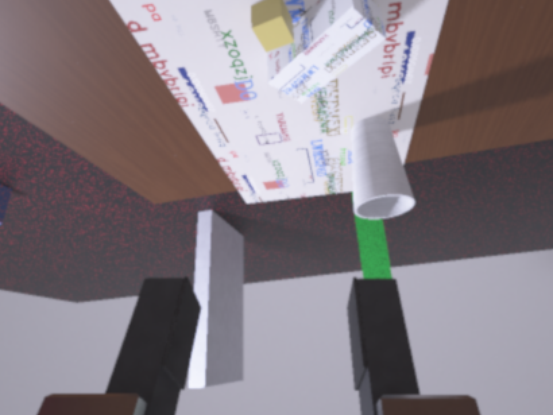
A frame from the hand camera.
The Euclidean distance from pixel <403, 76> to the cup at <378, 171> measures 4.0 inches.
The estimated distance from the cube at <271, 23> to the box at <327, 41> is 1.7 inches.
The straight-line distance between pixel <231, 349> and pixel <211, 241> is 31.3 inches.
